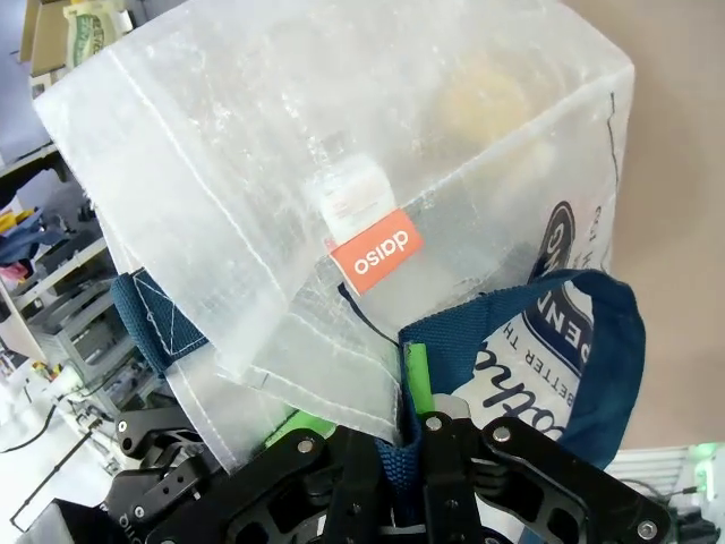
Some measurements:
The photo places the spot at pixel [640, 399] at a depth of 0.357 m.
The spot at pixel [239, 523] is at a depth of 0.074 m.
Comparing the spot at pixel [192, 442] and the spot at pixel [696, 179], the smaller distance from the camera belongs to the spot at pixel [192, 442].
